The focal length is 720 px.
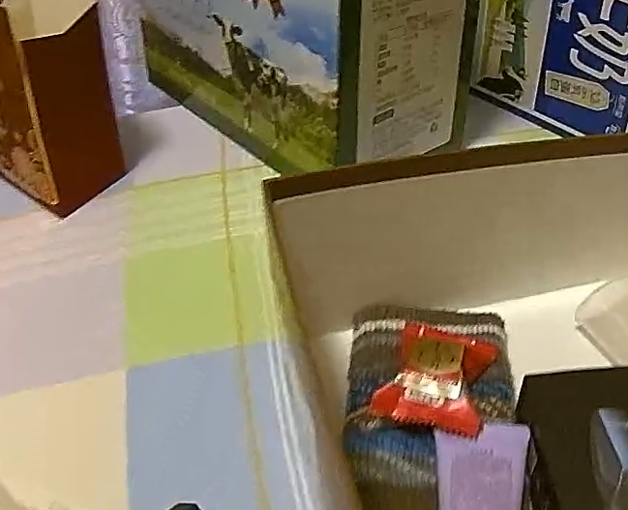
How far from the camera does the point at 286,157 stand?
0.524 metres

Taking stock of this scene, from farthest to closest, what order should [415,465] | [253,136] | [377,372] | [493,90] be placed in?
[493,90]
[253,136]
[377,372]
[415,465]

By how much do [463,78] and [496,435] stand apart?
0.284 meters

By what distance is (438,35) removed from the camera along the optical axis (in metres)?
0.466

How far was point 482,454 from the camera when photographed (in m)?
0.320

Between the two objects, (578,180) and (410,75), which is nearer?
(578,180)

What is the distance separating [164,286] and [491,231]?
0.688 feet

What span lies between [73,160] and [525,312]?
0.330 meters

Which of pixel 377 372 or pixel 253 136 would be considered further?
pixel 253 136

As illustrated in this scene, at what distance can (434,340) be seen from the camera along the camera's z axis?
0.370 m

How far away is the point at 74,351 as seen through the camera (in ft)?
1.395

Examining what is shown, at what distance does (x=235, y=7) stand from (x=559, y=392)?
0.334m

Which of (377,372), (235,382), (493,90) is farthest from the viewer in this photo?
(493,90)

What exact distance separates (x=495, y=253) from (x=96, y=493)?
0.257 meters

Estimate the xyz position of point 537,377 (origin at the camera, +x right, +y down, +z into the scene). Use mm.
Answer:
(109, 60, 338)

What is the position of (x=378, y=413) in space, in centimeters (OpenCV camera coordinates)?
(3.0, 7.6, 33.9)

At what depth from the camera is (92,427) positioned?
38.5 cm

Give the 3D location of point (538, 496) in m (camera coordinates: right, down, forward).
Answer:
(0.103, 0.112, 0.312)

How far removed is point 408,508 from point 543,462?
2.58 inches

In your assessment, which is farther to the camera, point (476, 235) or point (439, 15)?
point (439, 15)

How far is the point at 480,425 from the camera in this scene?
0.329 m

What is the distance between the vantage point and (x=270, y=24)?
18.14 inches

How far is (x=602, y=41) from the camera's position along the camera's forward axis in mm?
499
